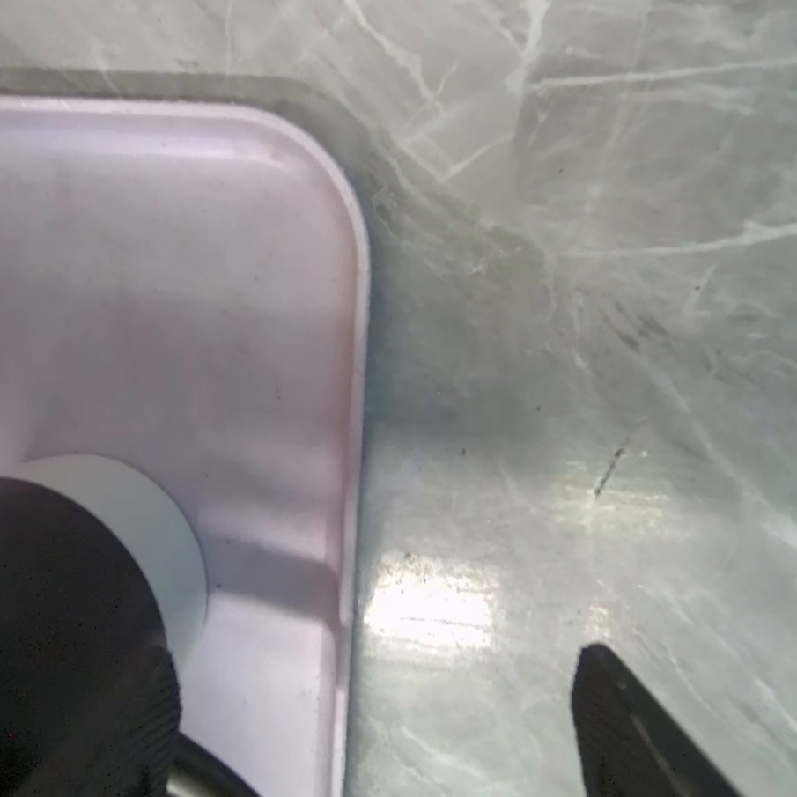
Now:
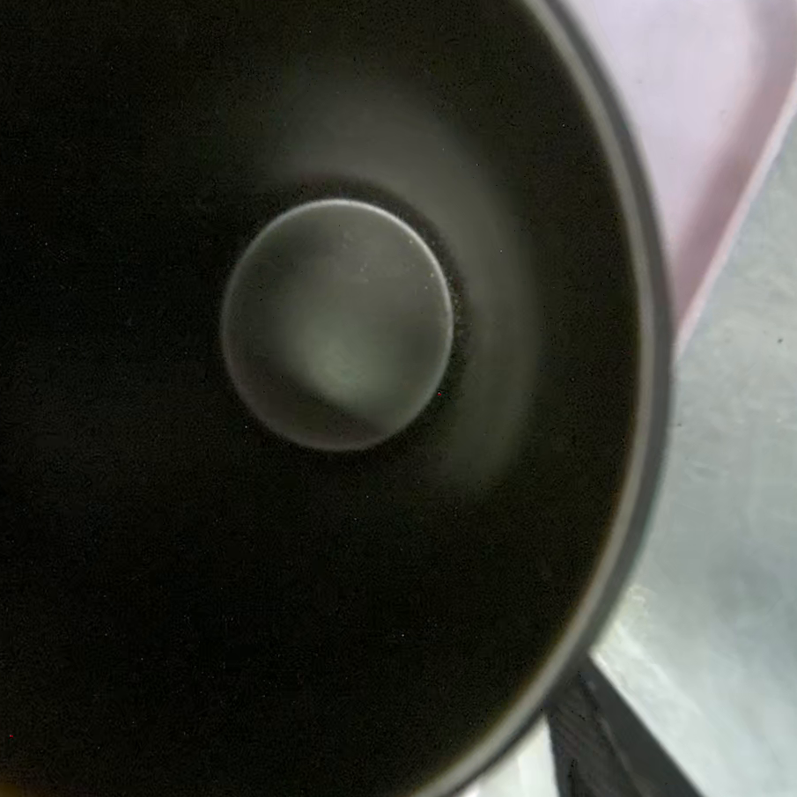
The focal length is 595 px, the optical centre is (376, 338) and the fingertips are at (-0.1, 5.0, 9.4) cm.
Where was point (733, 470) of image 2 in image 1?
[466, 577]
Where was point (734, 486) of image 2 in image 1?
[472, 591]
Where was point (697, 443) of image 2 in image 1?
[428, 565]
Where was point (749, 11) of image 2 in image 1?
[318, 187]
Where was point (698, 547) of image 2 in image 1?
[463, 652]
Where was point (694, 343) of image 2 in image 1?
[390, 483]
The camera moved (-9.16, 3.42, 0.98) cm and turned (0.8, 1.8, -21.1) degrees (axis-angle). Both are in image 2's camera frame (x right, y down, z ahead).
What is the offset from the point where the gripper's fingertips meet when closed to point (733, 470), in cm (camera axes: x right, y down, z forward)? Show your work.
Match in image 1: (466, 577)
Lens distortion: small
With the camera's turn undone = (466, 577) rotated by (-0.8, -1.8, 21.1) degrees = (354, 599)
Shift in x = 354 - 733 = -379 px
Pixels from centre = 354 - 376 = -22 px
Depth = (focal length * move right - pixels from centre * move ahead) / shift = (595 * (-9.16) - (-22) * 0.98) / (-379) = (-5450.2 - (-21.56)) / (-379) = -5428.64 / (-379) = 14.3 cm
Right of the camera ~ 8.6 cm
Down from the camera ~ 3.0 cm
From the fingertips = (right, down, depth) - fingertips = (8.6, 3.0, 14.3) - (-0.1, 5.0, 9.4) = (8.7, -2.0, 4.9) cm
If I closed now, would that point be between the fingertips? no
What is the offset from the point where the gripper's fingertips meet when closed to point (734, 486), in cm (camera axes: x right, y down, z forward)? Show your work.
Match in image 1: (472, 591)
Lens distortion: small
With the camera's turn undone = (472, 591) rotated by (-0.8, -1.8, 21.1) degrees = (355, 614)
Shift in x = 355 - 734 = -379 px
Pixels from centre = 355 - 376 = -21 px
Depth = (focal length * move right - pixels from centre * move ahead) / shift = (595 * (-9.16) - (-21) * 0.98) / (-379) = (-5450.2 - (-20.58)) / (-379) = -5429.62 / (-379) = 14.3 cm
Right of the camera ~ 8.6 cm
Down from the camera ~ 3.4 cm
From the fingertips = (right, down, depth) - fingertips = (8.6, 3.4, 14.3) - (-0.1, 5.0, 9.4) = (8.7, -1.6, 4.9) cm
If I closed now, would that point be between the fingertips? no
